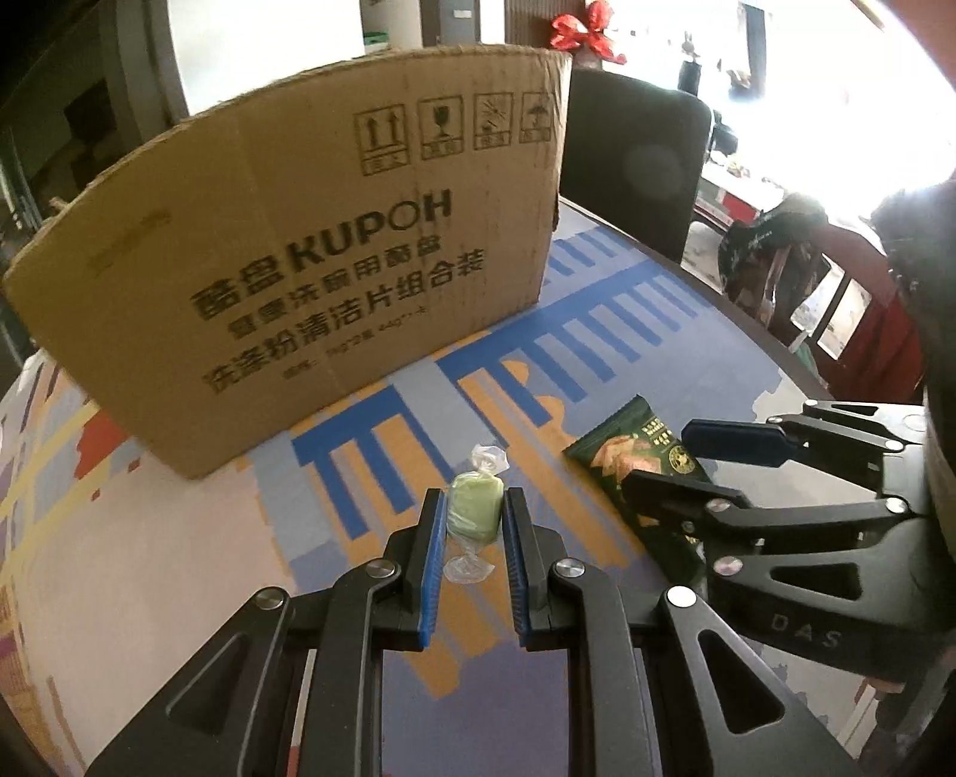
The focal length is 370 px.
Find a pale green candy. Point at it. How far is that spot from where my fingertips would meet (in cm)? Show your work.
Where the fingertips would meet: at (473, 502), depth ~ 13.1 cm
Pale green candy: at (476, 495), depth ~ 11.8 cm
Ahead = object depth - fingertip depth = 11.8 - 13.1 = -1.3 cm
Right of the fingertips ~ 0.1 cm
Down from the fingertips ~ -0.6 cm
Straight-line distance = sqrt(ahead**2 + right**2 + down**2) = sqrt((-1.3)**2 + 0.1**2 + (-0.6)**2) = 1.4 cm
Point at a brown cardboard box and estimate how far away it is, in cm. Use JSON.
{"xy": [343, 219], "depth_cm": 10.9}
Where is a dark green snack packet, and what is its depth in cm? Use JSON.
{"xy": [632, 438], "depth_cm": 15.5}
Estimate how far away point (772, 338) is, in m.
0.20
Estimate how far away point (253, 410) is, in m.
0.15
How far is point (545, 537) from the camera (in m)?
0.09
